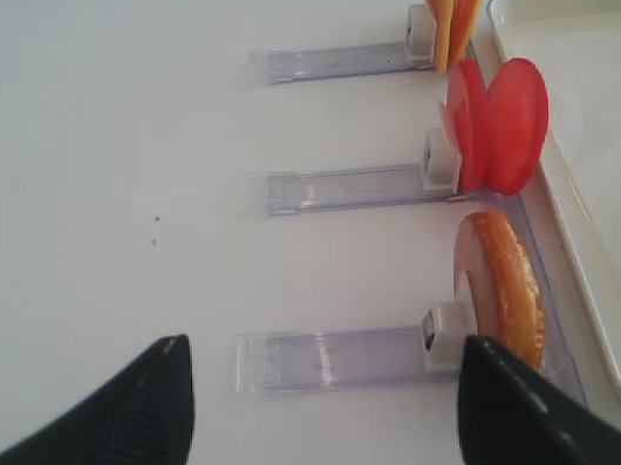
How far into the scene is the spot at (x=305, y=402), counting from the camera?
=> 30.9 cm
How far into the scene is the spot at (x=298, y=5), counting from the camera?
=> 51.8 cm
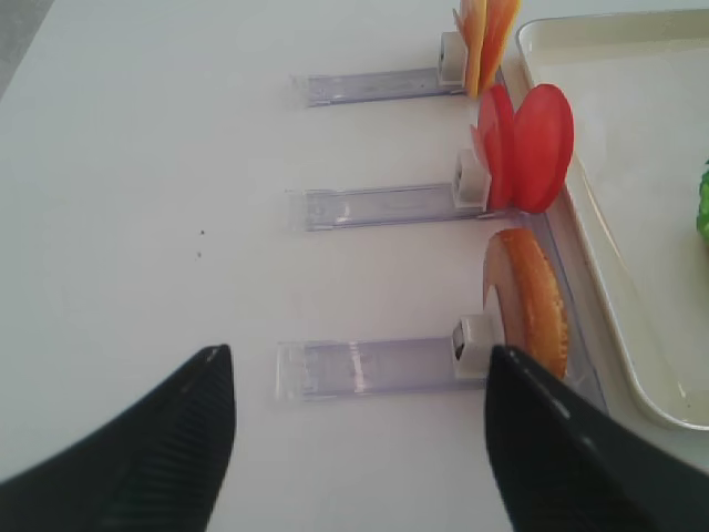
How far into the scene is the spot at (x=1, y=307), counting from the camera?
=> 35.0 cm
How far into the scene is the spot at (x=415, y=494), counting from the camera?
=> 27.7 cm
